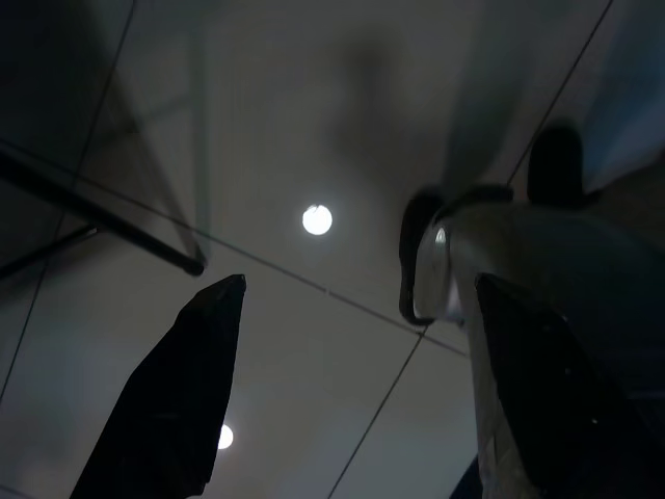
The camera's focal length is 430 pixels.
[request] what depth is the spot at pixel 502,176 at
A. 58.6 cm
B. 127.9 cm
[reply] A
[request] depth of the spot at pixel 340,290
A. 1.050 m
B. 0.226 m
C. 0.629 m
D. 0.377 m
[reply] C
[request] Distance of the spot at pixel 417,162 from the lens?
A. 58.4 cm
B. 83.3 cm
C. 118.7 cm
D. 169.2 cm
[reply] A
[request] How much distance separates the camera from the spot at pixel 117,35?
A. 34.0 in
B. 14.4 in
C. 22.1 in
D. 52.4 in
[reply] C
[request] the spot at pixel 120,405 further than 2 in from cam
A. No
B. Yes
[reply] B
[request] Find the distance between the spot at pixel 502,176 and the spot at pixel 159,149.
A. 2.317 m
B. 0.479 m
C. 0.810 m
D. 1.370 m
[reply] B
